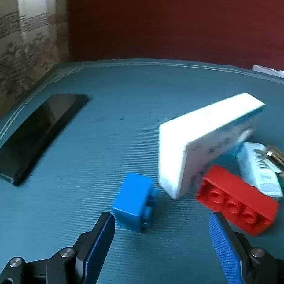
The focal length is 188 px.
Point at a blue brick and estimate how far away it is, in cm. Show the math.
Pixel: (135, 203)
Opposite edges: (116, 195), (153, 208)
Size in pixels = sqrt((153 - 116)^2 + (208 - 195)^2) = 39 px
Physical size ≈ 2.6 cm
Depth = focal length * physical size / size in pixels = 188 * 2.6 / 39 = 12.5 cm
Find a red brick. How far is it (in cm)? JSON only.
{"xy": [237, 200], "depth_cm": 13.3}
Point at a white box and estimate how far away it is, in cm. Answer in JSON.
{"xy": [206, 140], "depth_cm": 12.4}
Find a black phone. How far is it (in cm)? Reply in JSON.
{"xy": [37, 139], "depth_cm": 18.8}
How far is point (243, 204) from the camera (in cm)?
13.2
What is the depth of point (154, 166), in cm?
18.1
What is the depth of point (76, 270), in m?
0.065
